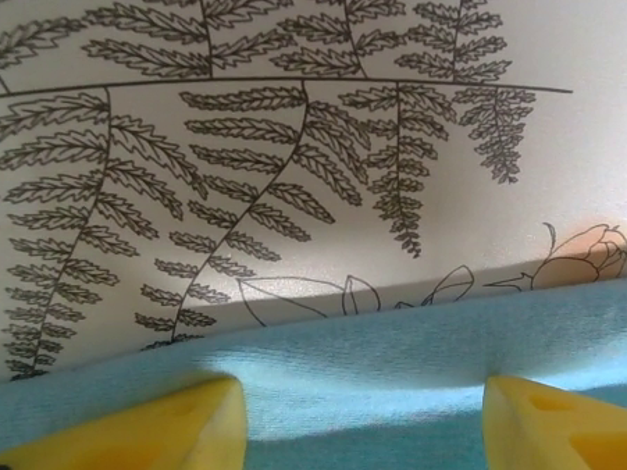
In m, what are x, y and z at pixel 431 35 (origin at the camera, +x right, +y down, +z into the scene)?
(0.016, -0.027, 0.071)

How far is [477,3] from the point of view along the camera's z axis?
0.070 meters

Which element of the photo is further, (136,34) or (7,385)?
(7,385)

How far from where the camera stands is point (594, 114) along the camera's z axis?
8.1 centimetres

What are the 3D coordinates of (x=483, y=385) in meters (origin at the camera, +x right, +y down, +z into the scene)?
(0.031, 0.027, 0.098)

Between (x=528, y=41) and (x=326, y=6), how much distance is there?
1.17 inches

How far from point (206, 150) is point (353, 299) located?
0.114 feet

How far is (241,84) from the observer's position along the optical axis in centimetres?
7.1

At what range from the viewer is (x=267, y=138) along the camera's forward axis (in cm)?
7.5

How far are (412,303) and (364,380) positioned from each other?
15mm

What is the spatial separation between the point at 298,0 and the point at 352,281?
0.144 feet

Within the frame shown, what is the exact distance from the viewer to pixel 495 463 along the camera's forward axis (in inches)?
3.39

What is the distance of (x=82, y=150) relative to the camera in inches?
2.87

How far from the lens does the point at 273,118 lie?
74 millimetres

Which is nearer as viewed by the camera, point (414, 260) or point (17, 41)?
point (17, 41)

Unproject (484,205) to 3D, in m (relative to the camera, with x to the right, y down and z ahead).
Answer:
(0.028, -0.005, 0.086)

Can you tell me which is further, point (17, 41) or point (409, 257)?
point (409, 257)

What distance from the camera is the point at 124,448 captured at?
75mm

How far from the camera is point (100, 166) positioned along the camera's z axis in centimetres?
7.4

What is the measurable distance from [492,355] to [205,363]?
0.161ft
